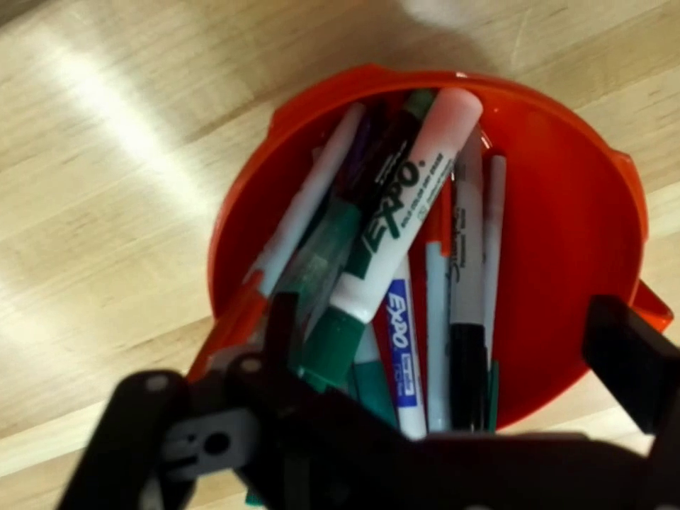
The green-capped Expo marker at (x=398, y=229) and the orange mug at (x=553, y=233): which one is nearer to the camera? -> the green-capped Expo marker
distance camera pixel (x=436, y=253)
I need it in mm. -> 186 millimeters
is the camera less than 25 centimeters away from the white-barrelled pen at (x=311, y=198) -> yep
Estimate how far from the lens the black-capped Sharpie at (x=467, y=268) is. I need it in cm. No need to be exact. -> 18 centimeters
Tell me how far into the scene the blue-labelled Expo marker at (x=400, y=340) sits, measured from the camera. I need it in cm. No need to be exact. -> 18 centimeters
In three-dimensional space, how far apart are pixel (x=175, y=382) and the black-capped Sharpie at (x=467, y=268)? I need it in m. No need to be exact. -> 0.11 meters
